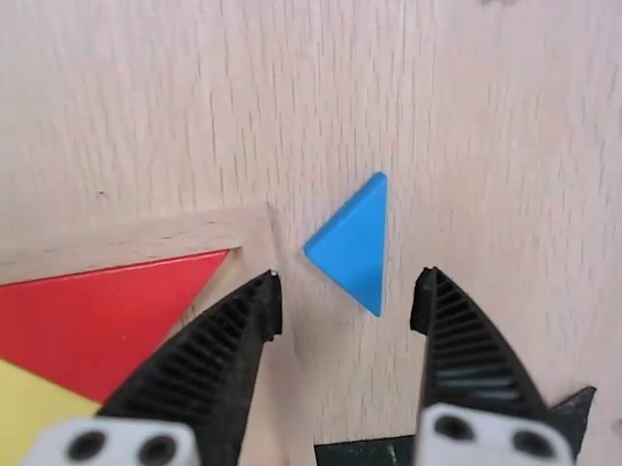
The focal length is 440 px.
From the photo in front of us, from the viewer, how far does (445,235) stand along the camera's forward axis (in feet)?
0.511

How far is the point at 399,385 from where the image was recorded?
17.3 centimetres

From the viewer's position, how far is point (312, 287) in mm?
154

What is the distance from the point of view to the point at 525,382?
87 mm

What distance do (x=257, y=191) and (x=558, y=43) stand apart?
0.355 feet

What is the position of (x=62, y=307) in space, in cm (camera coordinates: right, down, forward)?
(-7.6, 2.5, 13.8)

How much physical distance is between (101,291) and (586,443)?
214mm

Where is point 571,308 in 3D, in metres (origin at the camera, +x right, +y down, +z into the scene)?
(0.104, 0.032, 0.173)

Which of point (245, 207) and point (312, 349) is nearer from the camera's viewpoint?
point (245, 207)

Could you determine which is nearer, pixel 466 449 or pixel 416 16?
pixel 466 449

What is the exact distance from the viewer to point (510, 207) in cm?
15.6

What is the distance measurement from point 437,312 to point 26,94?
0.125m

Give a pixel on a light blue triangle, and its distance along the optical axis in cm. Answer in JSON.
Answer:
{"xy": [352, 244], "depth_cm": 14.4}

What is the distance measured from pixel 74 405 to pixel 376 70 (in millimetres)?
148

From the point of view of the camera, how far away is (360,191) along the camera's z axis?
144 millimetres

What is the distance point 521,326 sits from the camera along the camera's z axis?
17.3 cm

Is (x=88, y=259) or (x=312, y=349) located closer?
(x=88, y=259)

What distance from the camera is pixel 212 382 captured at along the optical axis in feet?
0.294
